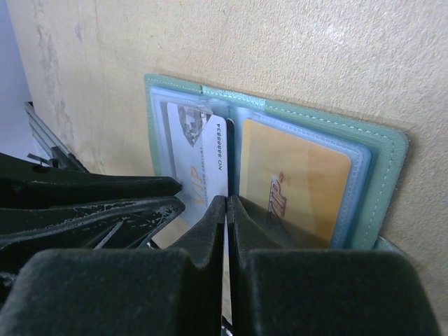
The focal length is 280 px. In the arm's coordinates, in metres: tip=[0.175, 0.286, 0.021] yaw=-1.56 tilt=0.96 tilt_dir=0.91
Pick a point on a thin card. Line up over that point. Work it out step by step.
Thin card: pixel (198, 132)
Going straight down, the gripper lands at: (240, 195)
Gap right in the picture ≈ -0.023 m
Gap up in the picture ≈ 0.034 m
Picture right, in the arm's axes = (cos(yaw), sin(yaw)) = (cos(-1.56), sin(-1.56)) = (0.011, -1.000)
Picture up, in the arm's axes = (-sin(yaw), cos(yaw)) = (1.000, 0.011)
Move = gap right × picture right + gap up × picture up = -0.023 × (0.011, -1.000) + 0.034 × (1.000, 0.011) = (0.034, 0.023) m
New position = tip + move = (0.175, 0.286) + (0.034, 0.023) = (0.209, 0.309) m
Length of the move = √(0.034² + 0.023²) = 0.041 m
Lined up before moving (within 0.02 m)? 0.041 ≥ 0.02, so no
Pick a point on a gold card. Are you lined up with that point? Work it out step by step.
Gold card: pixel (292, 180)
Going straight down, the gripper lands at: (240, 195)
Gap right in the picture ≈ 0.037 m
Gap up in the picture ≈ 0.023 m
Picture right, in the arm's axes = (cos(yaw), sin(yaw)) = (cos(-1.56), sin(-1.56)) = (0.011, -1.000)
Picture up, in the arm's axes = (-sin(yaw), cos(yaw)) = (1.000, 0.011)
Move = gap right × picture right + gap up × picture up = 0.037 × (0.011, -1.000) + 0.023 × (1.000, 0.011) = (0.023, -0.037) m
New position = tip + move = (0.175, 0.286) + (0.023, -0.037) = (0.198, 0.249) m
Length of the move = √(0.023² + (-0.037)²) = 0.044 m
Lined up (within 0.02 m)? 0.044 ≥ 0.02, so no
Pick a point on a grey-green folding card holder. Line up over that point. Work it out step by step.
Grey-green folding card holder: pixel (386, 143)
Going straight down, the gripper lands at: (240, 195)
Gap right in the picture ≈ 0.069 m
Gap up in the picture ≈ 0.044 m
Picture right, in the arm's axes = (cos(yaw), sin(yaw)) = (cos(-1.56), sin(-1.56)) = (0.011, -1.000)
Picture up, in the arm's axes = (-sin(yaw), cos(yaw)) = (1.000, 0.011)
Move = gap right × picture right + gap up × picture up = 0.069 × (0.011, -1.000) + 0.044 × (1.000, 0.011) = (0.045, -0.069) m
New position = tip + move = (0.175, 0.286) + (0.045, -0.069) = (0.220, 0.217) m
Length of the move = √(0.045² + (-0.069)²) = 0.082 m
Lined up before moving (within 0.02 m)? 0.082 ≥ 0.02, so no
